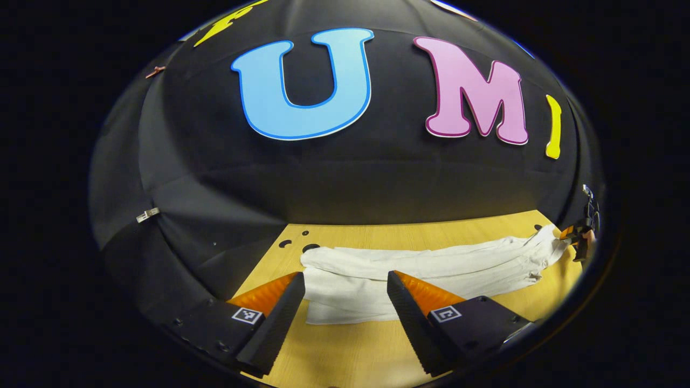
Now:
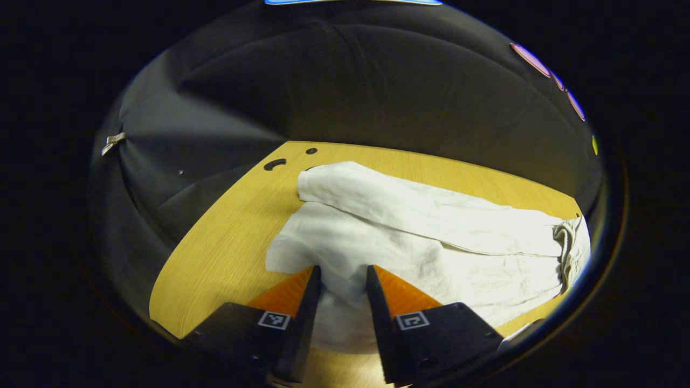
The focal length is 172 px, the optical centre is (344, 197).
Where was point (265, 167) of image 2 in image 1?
[279, 245]
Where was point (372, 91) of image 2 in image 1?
[332, 200]
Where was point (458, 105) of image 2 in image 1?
[383, 199]
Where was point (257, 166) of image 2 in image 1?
[274, 245]
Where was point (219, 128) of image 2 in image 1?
[240, 216]
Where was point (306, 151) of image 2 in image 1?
[302, 233]
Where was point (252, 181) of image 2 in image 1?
[273, 255]
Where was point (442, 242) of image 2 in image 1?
[369, 279]
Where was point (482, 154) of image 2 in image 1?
[413, 219]
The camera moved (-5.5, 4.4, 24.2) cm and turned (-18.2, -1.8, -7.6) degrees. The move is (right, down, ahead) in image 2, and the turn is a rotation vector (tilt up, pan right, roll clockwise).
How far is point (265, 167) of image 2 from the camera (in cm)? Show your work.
In image 1: (279, 245)
Lens distortion: too large to triangulate
Depth ≈ 29.1 cm
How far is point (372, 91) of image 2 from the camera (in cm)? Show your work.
In image 1: (332, 200)
Lens distortion: too large to triangulate
Depth ≈ 22.1 cm
